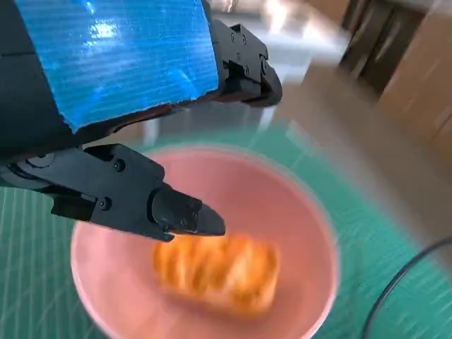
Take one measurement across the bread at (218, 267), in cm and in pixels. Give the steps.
Real size ≈ 10.1 cm
Edges: (154, 247), (275, 285)
Size in pixels = √((275 − 154)² + (285 − 247)²) = 127 px
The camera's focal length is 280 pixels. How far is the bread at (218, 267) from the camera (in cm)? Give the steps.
Distance from the camera = focal length × real size / size in pixels = 280 × 10.1 / 127 = 22.3 cm
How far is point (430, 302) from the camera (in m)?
0.28
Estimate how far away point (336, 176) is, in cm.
42.1
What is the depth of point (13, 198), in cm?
31.2
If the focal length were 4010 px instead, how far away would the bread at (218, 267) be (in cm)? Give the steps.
Distance from the camera = focal length × real size / size in pixels = 4010 × 10.1 / 127 = 318.9 cm
